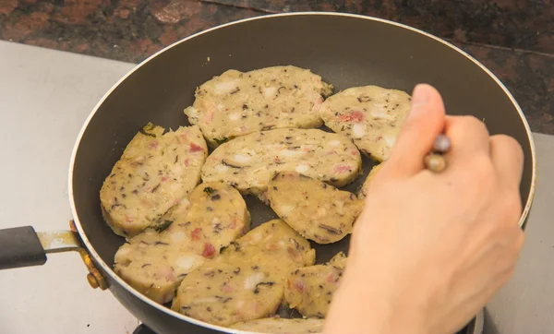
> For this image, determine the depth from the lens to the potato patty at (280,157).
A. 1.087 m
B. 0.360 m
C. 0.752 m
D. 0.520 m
D
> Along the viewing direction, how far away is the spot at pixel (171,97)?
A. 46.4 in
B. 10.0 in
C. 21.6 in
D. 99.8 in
C
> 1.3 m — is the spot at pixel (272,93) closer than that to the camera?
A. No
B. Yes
B
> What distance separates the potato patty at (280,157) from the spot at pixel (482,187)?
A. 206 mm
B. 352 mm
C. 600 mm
A
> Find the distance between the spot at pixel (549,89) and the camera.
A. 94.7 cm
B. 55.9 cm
B
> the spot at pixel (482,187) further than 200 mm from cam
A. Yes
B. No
A
